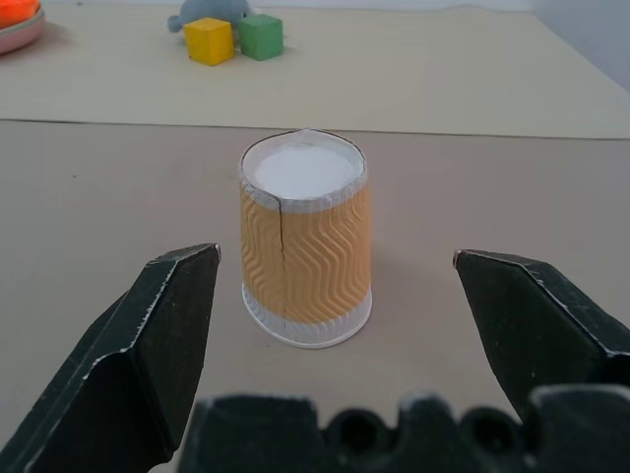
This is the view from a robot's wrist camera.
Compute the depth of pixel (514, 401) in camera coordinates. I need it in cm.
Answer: It's about 7.7 cm away.
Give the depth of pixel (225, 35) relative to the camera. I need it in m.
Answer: Looks like 0.459 m.
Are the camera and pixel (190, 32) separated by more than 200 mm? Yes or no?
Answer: Yes
